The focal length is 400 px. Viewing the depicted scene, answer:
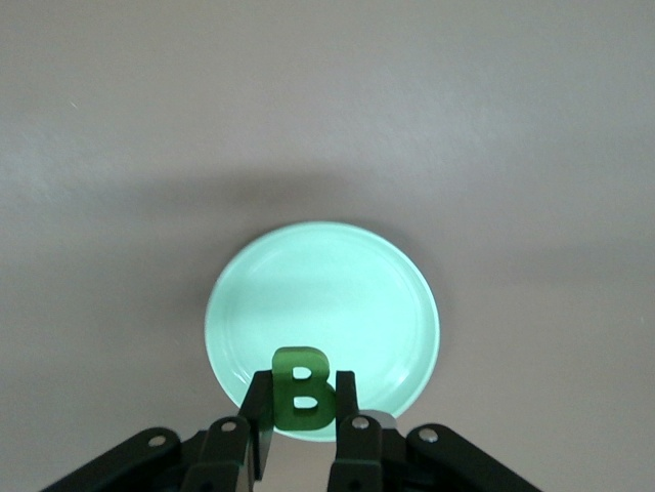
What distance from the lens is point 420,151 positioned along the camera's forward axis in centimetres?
32.6

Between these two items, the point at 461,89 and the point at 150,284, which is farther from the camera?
the point at 150,284

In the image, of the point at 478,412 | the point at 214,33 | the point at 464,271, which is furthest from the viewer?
the point at 478,412

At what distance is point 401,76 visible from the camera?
0.314 meters

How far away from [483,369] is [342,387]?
27.2 centimetres

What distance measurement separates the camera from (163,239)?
13.45 inches

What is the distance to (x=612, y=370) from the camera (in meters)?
0.365

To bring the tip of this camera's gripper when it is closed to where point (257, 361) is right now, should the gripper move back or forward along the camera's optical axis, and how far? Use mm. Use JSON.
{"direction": "forward", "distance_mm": 194}

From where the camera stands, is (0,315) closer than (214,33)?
No

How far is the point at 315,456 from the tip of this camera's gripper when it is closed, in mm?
264

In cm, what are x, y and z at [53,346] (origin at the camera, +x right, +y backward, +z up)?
(-25.5, -36.2, -9.2)

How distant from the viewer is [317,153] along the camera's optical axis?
0.326 meters

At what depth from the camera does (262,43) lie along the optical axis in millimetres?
310

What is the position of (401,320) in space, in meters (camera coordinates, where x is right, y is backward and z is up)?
(0.063, -0.348, -0.064)

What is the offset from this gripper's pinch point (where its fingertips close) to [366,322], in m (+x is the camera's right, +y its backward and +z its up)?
(0.043, -0.187, -0.006)

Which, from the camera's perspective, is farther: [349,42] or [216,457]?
[349,42]

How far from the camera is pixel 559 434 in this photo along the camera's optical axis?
379 mm

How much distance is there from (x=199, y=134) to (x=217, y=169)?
0.103 ft

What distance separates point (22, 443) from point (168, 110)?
1.154 feet

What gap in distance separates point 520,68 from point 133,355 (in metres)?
0.415

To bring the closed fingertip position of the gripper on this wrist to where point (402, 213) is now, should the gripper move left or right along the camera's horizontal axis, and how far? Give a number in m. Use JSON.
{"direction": "right", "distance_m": 0.072}

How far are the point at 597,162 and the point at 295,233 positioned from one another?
0.845 feet

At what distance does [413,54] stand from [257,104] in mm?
130

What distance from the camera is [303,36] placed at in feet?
1.012

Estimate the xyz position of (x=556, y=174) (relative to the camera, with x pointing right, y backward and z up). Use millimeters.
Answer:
(189, -329, 61)

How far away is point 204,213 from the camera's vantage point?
0.337 meters

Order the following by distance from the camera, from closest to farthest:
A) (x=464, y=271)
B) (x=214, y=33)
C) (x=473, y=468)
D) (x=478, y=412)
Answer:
(x=473, y=468), (x=214, y=33), (x=464, y=271), (x=478, y=412)
